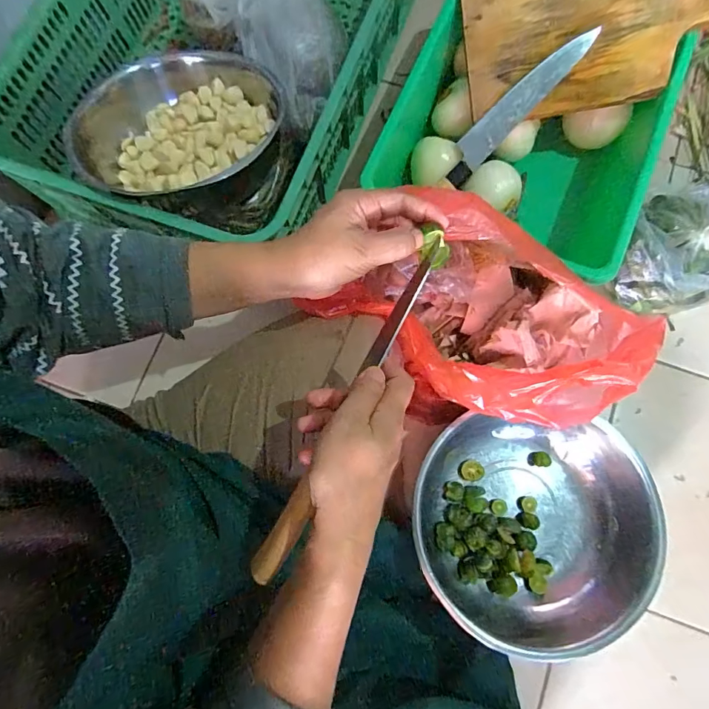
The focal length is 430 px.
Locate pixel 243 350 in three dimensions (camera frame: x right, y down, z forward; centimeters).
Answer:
(-11.6, -0.4, 45.1)

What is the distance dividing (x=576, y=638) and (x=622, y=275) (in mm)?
420

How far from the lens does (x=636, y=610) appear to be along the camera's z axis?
0.414 metres

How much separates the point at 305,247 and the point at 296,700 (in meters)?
0.289

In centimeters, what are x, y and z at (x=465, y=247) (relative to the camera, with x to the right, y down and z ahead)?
(12.1, -11.5, 46.0)

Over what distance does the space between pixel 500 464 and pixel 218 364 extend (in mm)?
359

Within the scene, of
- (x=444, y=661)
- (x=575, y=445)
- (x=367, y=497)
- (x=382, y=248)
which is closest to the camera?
(x=367, y=497)

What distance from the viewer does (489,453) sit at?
52.9 centimetres

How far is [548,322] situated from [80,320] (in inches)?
16.65

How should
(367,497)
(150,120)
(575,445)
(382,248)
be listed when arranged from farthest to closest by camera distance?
(150,120) → (575,445) → (382,248) → (367,497)

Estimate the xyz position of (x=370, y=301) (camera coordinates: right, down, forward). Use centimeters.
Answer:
(1.8, -5.6, 44.7)

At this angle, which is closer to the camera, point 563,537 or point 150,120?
point 563,537

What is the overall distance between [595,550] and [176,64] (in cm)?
80.9

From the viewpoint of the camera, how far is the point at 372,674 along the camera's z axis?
40.1cm

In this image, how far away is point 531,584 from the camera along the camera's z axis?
1.594 ft

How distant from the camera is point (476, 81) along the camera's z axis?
1.757 feet

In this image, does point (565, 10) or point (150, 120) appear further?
point (150, 120)

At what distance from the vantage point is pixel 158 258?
1.061 ft

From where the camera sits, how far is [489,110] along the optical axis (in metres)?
0.530

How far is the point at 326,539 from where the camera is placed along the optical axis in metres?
0.255

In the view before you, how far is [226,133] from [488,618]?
66.8 centimetres

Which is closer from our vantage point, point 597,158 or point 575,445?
point 575,445

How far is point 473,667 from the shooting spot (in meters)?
0.444
